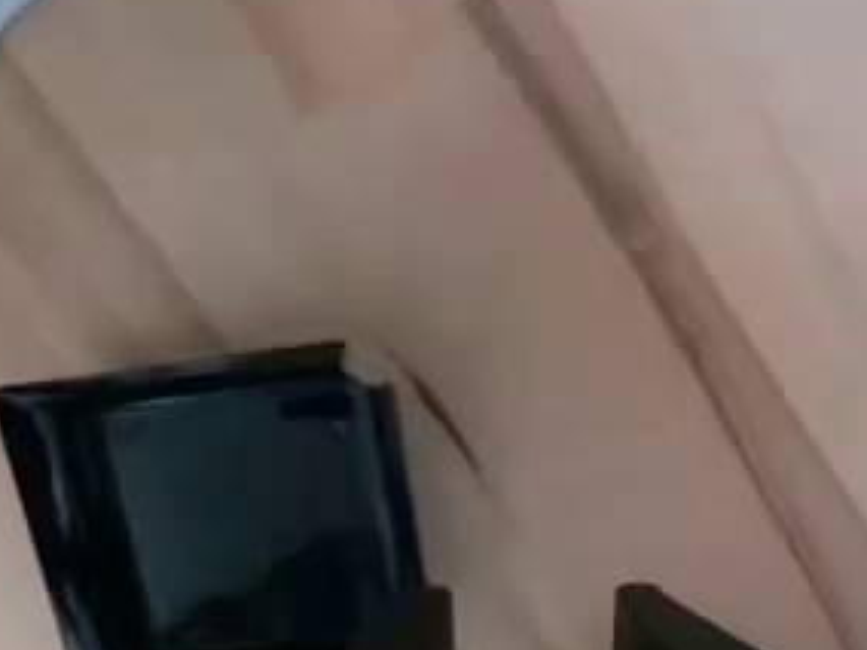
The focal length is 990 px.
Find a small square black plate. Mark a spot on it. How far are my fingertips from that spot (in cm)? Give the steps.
Where the fingertips would meet: at (542, 640), depth: about 11.0 cm
Small square black plate: at (209, 471), depth: about 16.0 cm
Ahead = object depth - fingertip depth = 16.0 - 11.0 = 5.0 cm
Right of the fingertips: about -4.9 cm
Down from the fingertips: about -1.8 cm
Straight-line distance = sqrt(ahead^2 + right^2 + down^2) = sqrt(5.0^2 + (-4.9)^2 + (-1.8)^2) = 7.2 cm
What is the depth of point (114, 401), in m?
0.155
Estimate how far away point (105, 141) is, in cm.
14.8
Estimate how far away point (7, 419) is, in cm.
15.2
